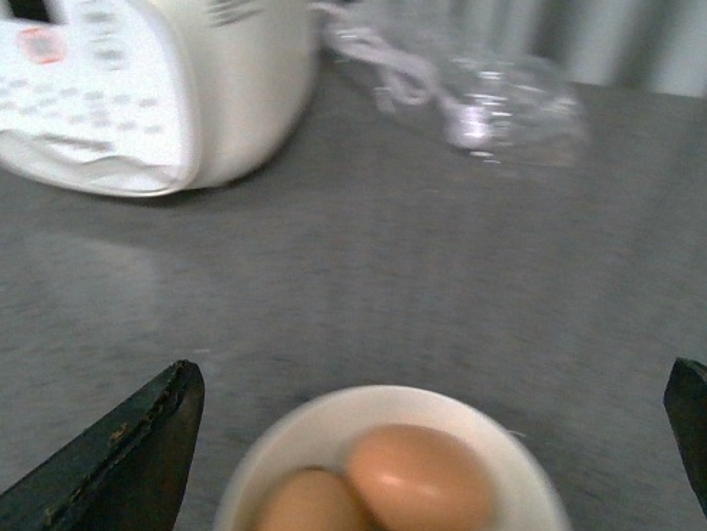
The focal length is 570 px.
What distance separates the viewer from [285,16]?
0.345 m

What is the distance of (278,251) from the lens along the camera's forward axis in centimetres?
35.6

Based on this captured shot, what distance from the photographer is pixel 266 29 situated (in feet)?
1.068

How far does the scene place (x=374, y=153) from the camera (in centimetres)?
43.6

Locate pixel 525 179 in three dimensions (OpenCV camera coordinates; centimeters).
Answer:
(12.9, -6.5, 42.1)

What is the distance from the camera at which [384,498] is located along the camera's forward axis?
21.0 cm

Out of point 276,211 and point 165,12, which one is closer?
point 165,12

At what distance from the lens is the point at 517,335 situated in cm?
31.4

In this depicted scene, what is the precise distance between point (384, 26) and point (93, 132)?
278 millimetres

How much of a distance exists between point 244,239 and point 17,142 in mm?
147

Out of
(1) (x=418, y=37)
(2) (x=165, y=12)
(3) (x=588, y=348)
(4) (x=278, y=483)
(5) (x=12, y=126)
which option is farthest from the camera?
(1) (x=418, y=37)

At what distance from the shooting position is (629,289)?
0.342 m

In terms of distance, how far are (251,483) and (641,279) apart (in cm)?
26.8

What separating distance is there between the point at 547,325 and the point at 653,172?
201mm

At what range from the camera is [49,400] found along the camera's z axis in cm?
27.8

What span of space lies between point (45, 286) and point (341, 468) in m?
0.211

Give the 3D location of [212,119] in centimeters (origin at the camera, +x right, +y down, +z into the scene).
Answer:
(-8.1, -8.4, 32.8)

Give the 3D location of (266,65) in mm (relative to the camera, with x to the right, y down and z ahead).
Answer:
(-52, -120, 339)

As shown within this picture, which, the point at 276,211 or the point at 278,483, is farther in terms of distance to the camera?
the point at 276,211

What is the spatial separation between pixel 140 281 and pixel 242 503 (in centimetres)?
17.3

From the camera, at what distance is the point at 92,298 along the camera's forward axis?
0.325 m

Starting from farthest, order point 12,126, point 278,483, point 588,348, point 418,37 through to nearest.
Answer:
point 418,37
point 12,126
point 588,348
point 278,483

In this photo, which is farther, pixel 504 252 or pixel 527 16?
pixel 527 16
